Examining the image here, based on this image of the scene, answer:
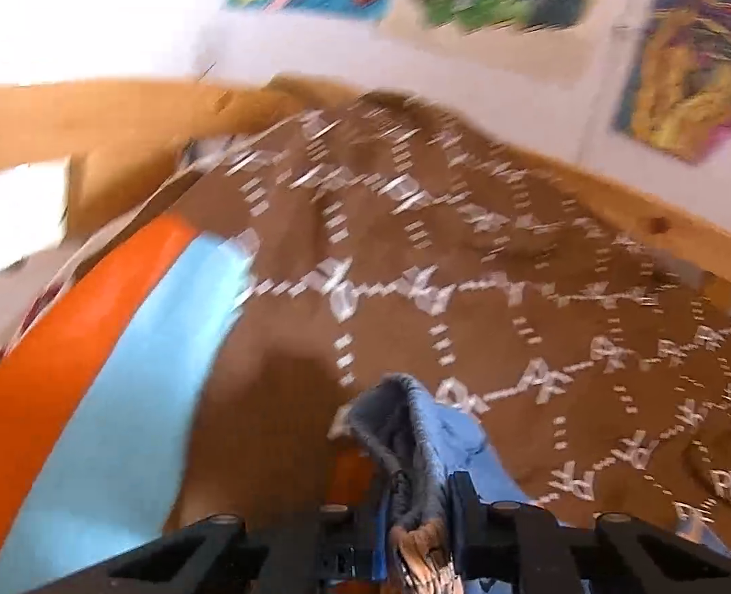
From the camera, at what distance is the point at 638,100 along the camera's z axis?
533mm

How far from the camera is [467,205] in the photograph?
0.371m

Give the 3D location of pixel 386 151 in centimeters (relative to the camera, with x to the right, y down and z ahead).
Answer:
(1.4, -10.4, 35.4)

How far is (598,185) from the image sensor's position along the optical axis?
522mm

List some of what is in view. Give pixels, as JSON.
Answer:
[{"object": "pants", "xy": [456, 433]}]

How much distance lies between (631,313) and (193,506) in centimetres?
42.9

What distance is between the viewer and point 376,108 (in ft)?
1.435

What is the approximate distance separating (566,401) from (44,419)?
0.988 feet

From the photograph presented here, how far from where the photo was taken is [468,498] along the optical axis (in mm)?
105

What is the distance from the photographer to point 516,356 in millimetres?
316

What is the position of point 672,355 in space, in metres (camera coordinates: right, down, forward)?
(0.302, 0.051, 0.432)

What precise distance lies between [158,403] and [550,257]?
1.144 feet

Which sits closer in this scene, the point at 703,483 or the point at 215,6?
the point at 703,483

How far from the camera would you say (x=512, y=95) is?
58.4cm

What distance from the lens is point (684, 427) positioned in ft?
1.105

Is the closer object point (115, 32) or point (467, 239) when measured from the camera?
point (467, 239)

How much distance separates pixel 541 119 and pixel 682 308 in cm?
28.6

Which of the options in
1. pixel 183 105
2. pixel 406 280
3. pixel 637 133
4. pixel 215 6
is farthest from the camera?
pixel 215 6
